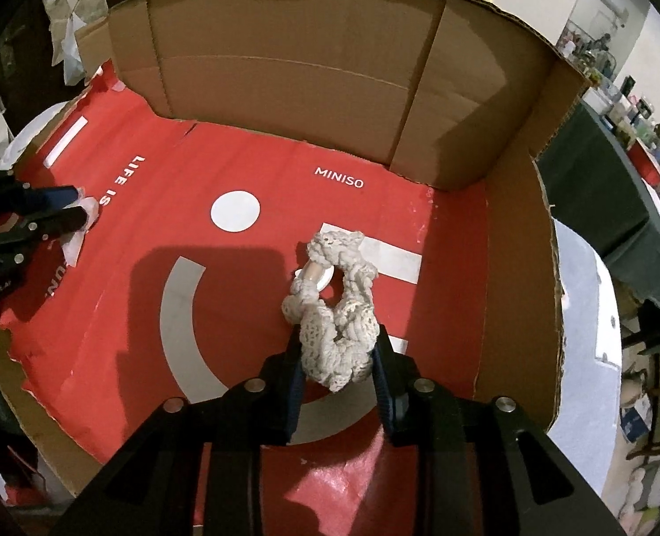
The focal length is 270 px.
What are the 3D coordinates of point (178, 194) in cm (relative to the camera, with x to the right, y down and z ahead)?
(-10.5, -5.0, 16.4)

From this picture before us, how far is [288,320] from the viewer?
0.130 metres

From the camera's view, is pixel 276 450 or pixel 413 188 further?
pixel 413 188

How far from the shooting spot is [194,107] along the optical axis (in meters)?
0.189

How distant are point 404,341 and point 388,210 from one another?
8.6 cm

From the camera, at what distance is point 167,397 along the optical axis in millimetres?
111

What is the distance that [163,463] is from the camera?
41 mm

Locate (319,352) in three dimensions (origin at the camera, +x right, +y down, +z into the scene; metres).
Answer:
(-0.004, 0.031, 0.096)

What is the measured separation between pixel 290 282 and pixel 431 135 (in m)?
0.127

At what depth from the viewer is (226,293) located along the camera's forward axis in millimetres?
140

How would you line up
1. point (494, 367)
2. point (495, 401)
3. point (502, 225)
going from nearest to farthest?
point (495, 401), point (494, 367), point (502, 225)

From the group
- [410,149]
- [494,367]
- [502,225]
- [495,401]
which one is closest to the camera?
[495,401]

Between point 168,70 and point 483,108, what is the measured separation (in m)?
0.242

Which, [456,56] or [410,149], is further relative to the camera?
[410,149]

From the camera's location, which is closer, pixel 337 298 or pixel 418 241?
pixel 337 298

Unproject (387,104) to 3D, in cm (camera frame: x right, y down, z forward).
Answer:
(3.6, -10.2, 14.6)

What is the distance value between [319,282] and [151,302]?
98 millimetres

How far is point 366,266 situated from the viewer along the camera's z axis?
12.8cm

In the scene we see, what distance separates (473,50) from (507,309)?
0.133 m

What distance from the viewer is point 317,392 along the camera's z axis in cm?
12.4

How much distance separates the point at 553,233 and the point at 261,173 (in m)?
0.176

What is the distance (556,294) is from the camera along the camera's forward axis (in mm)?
72

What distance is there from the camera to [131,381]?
110 mm
